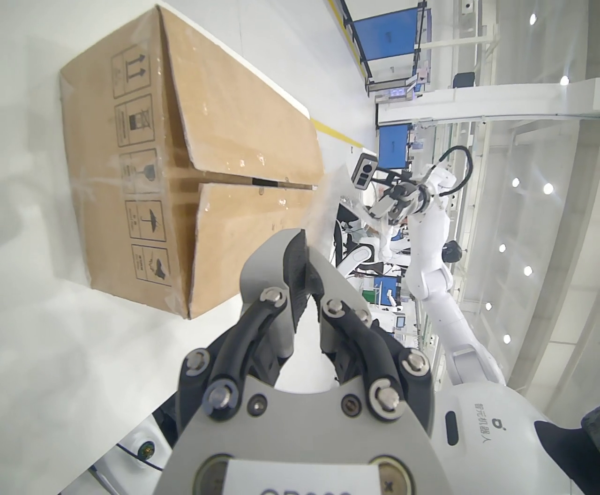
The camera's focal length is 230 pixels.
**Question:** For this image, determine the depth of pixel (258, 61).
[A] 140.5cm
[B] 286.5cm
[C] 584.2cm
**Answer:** [A]

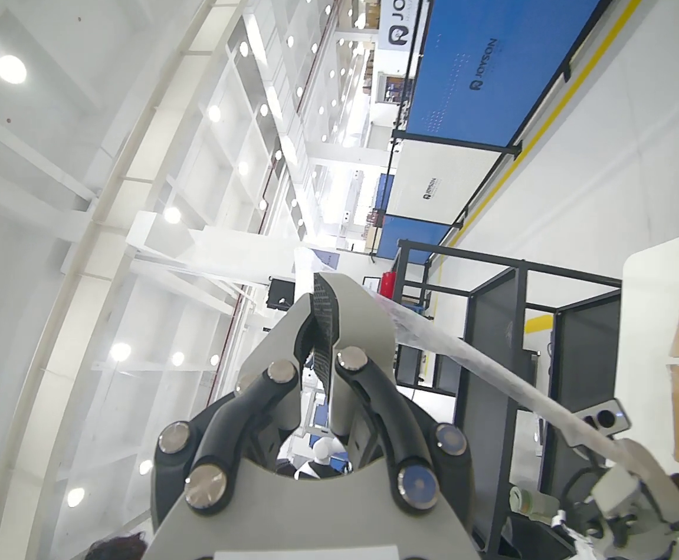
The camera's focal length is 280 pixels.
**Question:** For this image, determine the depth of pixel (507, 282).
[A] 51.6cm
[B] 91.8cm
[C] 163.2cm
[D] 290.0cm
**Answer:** [B]

